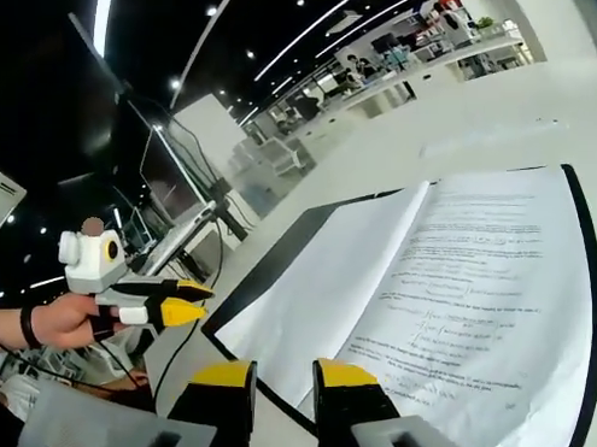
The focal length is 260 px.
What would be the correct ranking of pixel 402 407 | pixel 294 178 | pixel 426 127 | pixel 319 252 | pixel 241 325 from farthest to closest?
pixel 294 178
pixel 426 127
pixel 319 252
pixel 241 325
pixel 402 407

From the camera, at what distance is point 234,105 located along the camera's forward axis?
15.157ft

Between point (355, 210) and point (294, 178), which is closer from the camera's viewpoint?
point (355, 210)

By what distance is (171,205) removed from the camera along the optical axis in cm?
72.5

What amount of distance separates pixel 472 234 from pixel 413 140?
1.248 ft

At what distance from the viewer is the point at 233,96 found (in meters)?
4.588

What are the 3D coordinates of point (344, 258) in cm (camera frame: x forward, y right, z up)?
(29.9, 5.5, -4.1)

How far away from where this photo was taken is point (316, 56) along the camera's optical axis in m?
4.683

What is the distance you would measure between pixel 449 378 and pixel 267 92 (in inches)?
216.21

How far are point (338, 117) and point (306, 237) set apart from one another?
2.396 m

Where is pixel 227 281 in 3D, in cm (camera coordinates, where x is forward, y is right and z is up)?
(49.0, -14.3, -11.6)

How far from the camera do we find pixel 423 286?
18.3cm

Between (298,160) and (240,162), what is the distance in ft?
4.228

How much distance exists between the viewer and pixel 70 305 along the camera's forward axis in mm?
199

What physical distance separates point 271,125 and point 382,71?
8.717ft

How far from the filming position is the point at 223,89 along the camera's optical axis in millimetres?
4487

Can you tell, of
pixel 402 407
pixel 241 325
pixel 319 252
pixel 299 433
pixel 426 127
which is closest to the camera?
pixel 402 407

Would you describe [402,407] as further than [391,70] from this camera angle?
No

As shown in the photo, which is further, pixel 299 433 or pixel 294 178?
pixel 294 178

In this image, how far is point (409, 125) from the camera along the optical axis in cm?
61.0

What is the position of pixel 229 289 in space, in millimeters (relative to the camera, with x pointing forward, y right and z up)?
(447, -127, -121)

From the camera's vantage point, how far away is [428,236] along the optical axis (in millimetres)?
224

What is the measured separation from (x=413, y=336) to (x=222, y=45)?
4739mm
